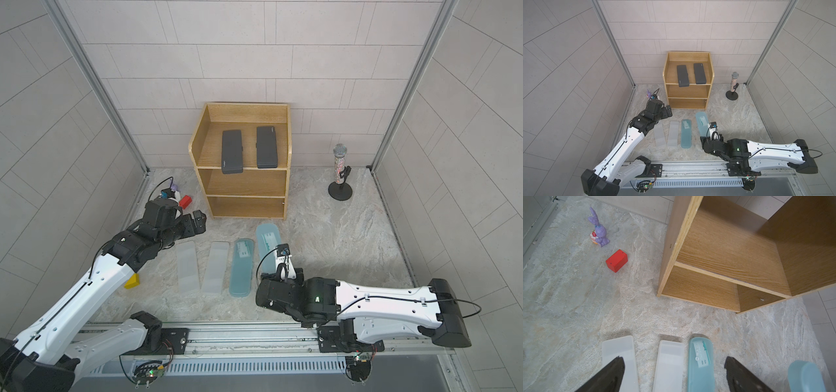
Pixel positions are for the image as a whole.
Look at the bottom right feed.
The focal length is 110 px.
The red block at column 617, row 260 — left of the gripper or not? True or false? True.
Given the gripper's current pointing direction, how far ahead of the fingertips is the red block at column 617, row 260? 10.3 in.
